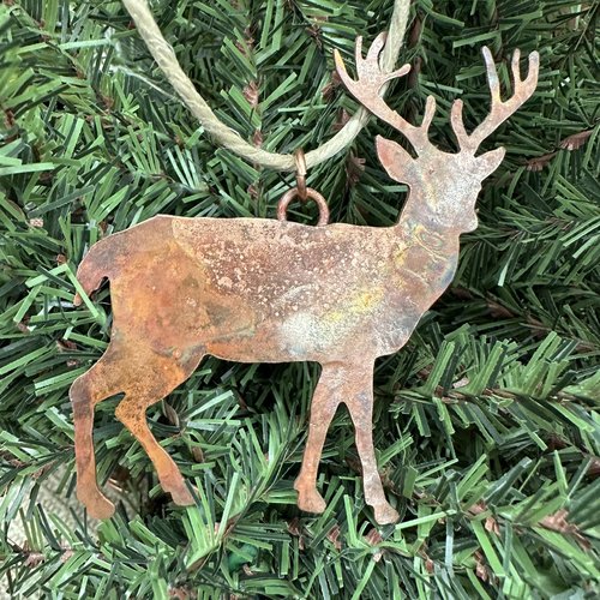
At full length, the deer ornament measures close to 9 centimeters.
